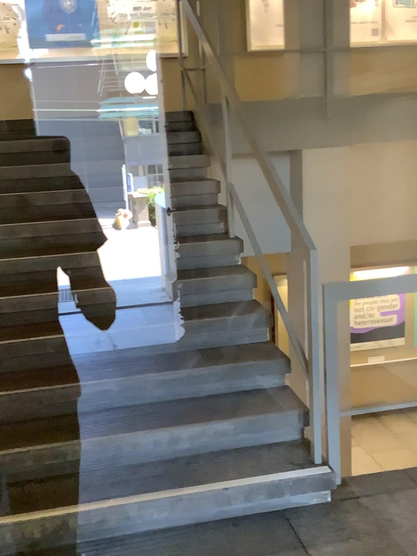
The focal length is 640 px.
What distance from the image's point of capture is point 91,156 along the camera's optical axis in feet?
15.6

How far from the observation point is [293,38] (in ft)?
15.6

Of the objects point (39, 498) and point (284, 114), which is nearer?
point (39, 498)

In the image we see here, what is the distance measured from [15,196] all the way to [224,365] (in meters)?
2.24

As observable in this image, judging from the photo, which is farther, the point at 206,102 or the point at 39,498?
the point at 206,102

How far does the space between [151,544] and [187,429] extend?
1.89ft

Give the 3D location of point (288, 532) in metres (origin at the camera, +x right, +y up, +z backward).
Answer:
(0.32, -1.04, -2.59)

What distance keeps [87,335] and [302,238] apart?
129 cm

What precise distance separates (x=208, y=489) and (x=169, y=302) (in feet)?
4.06

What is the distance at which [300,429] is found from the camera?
119 inches

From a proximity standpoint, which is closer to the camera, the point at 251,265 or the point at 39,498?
the point at 39,498

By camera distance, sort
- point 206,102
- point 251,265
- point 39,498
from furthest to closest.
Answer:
point 206,102 > point 251,265 > point 39,498

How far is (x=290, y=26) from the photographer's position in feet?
15.6

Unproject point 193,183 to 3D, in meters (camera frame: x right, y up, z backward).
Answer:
(-0.10, 0.64, -4.42)

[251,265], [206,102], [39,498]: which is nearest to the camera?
[39,498]

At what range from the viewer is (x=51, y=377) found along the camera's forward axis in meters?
1.44

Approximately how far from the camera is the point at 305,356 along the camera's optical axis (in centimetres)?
295

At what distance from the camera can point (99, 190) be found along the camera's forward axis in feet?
14.6

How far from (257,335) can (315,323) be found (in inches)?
25.0

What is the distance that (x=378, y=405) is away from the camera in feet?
9.75

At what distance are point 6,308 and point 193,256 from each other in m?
2.57

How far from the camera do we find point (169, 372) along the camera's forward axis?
3.21 metres

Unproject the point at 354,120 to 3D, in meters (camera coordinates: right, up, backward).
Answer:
(1.12, 1.21, -4.98)
